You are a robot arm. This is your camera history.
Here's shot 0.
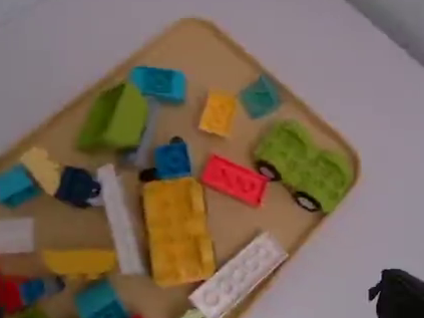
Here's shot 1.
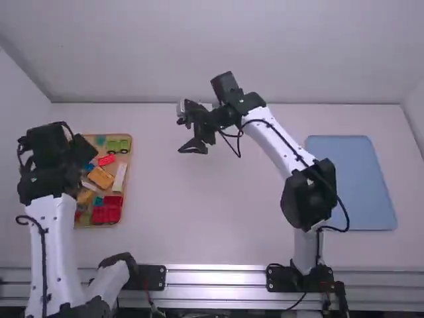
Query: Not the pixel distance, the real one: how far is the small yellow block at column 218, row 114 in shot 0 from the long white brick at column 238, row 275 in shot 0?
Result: 6.3 inches
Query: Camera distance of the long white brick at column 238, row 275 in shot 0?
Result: 14.4 inches
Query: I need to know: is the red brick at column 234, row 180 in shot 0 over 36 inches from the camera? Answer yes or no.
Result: no
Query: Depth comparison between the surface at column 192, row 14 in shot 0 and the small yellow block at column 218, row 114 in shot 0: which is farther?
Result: the surface at column 192, row 14 in shot 0
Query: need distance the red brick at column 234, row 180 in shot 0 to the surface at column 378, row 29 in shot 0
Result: 11.5 inches
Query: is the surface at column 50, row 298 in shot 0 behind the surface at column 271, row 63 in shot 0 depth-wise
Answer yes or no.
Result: no
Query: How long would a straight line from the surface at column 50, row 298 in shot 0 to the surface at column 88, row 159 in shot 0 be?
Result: 5.3 inches
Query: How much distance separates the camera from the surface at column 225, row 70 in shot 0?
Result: 17.6 inches
